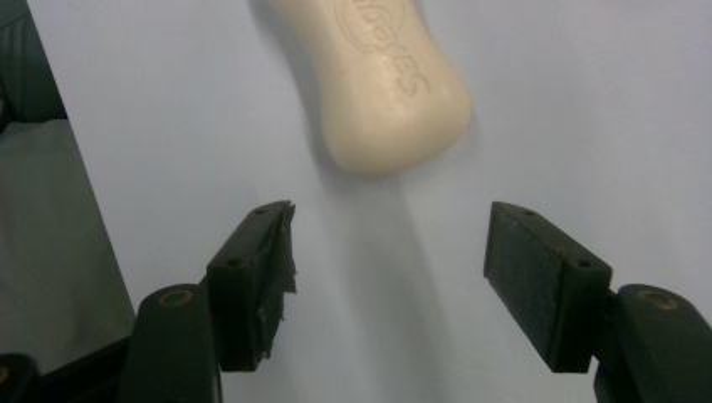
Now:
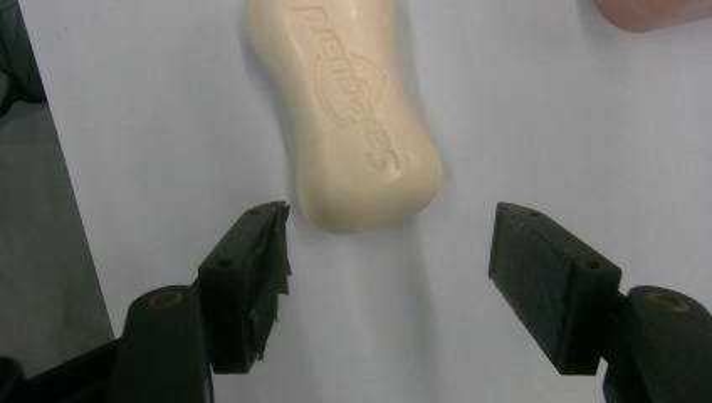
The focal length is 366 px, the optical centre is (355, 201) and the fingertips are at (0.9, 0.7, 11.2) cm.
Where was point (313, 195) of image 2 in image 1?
[343, 130]
